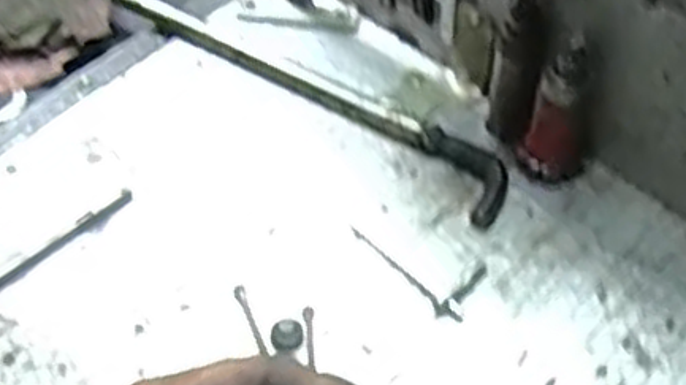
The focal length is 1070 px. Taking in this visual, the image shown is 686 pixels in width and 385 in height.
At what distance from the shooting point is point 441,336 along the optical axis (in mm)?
737

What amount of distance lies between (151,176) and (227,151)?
0.208 feet

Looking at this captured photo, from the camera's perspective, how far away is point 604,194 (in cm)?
82.3

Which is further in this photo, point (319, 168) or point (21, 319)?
point (319, 168)

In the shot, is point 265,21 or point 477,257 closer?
point 477,257

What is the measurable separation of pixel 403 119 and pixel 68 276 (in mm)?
287

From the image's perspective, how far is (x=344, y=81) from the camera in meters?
0.889

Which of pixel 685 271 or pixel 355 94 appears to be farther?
pixel 355 94

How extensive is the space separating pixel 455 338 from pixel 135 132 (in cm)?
31.2

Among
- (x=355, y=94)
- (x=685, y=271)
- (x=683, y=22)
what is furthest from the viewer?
(x=355, y=94)

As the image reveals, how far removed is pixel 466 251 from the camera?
0.785 m

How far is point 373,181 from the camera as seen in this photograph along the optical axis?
825mm

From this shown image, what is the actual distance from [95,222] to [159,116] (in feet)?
0.388

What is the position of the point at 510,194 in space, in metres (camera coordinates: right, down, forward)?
(0.127, 0.001, 0.814)

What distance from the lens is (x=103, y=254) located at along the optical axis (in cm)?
77.6

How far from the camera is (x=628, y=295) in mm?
763

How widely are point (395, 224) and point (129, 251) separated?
199mm

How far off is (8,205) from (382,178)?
0.939ft

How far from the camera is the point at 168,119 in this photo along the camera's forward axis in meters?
0.864

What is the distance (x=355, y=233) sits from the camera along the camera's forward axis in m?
0.793

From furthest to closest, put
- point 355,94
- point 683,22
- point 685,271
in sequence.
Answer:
point 355,94, point 685,271, point 683,22

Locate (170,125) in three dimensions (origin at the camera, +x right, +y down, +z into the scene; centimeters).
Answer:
(-14.0, -5.4, 86.0)

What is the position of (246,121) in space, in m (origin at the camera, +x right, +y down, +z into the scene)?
(-0.078, -0.058, 0.863)
